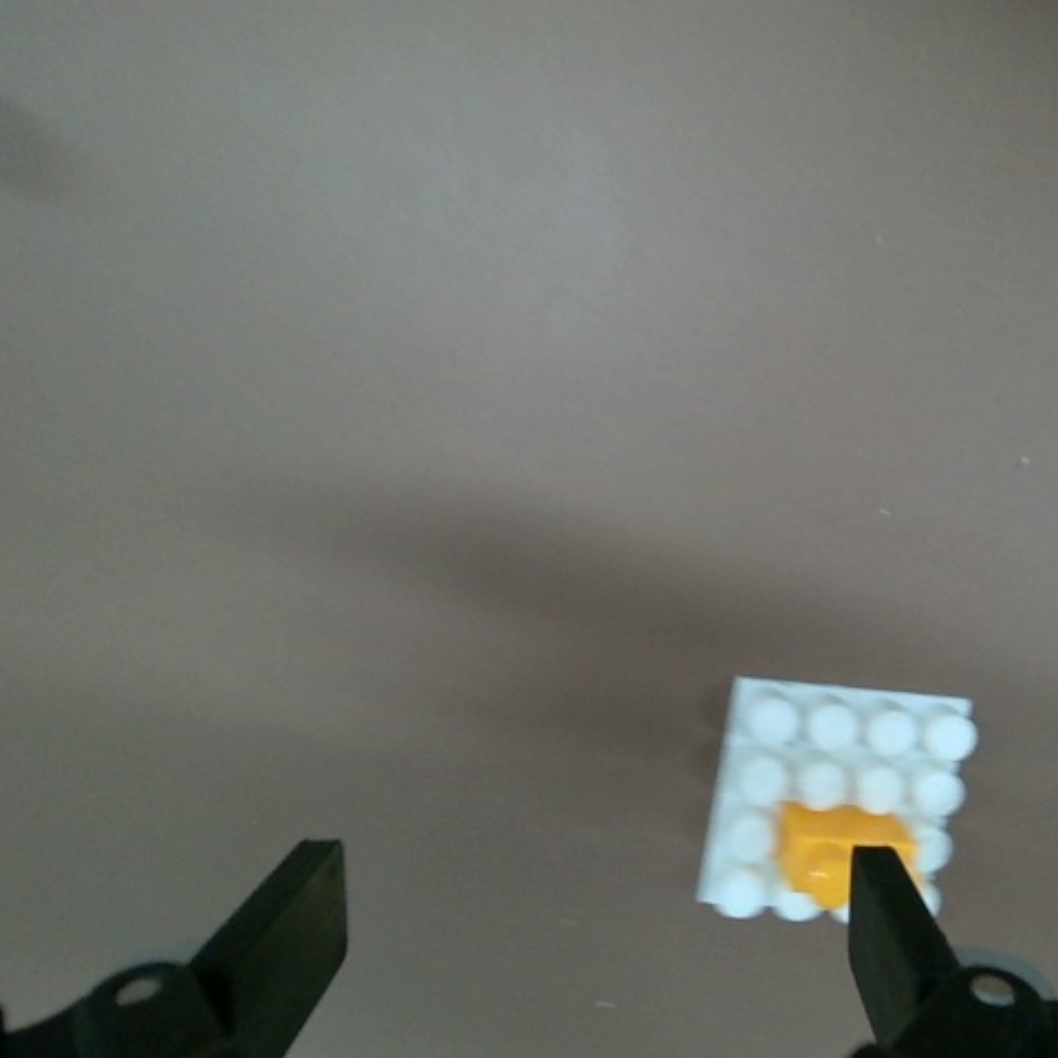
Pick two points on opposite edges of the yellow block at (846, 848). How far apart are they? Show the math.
Real size ≈ 4.9 cm
Edge pixels: (843, 903), (850, 807)
Size in pixels = sqrt((850 - 843)^2 + (903 - 807)^2) = 96 px
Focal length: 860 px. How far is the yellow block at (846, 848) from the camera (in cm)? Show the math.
Depth = focal length * real size / size in pixels = 860 * 4.9 / 96 = 43.9 cm
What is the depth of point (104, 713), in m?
0.40
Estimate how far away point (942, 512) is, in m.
0.44
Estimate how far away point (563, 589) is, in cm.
42.0
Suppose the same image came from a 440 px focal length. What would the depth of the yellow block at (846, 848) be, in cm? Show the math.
Depth = focal length * real size / size in pixels = 440 * 4.9 / 96 = 22.5 cm
